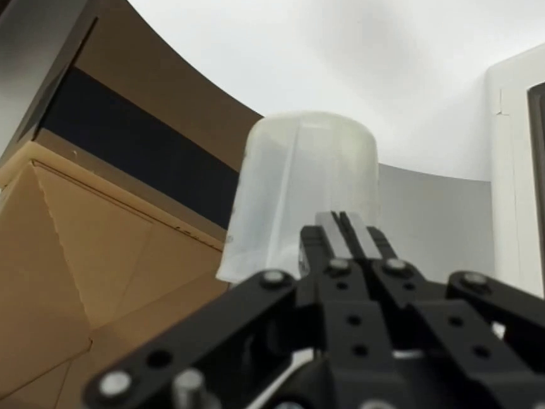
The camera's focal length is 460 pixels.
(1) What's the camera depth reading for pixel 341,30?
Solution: 0.469 m
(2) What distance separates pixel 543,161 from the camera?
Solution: 0.375 m
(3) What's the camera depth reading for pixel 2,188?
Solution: 1.067 m
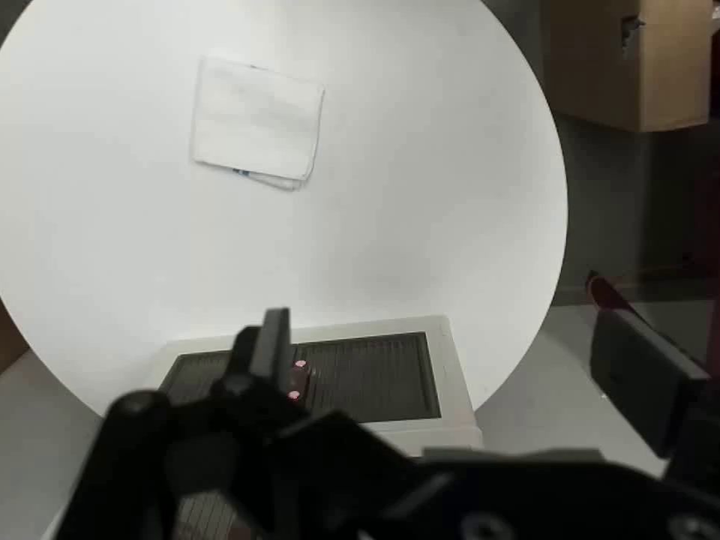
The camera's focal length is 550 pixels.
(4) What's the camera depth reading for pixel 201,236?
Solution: 0.814 m
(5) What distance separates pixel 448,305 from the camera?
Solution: 0.839 m
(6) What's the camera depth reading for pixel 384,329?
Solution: 0.824 m
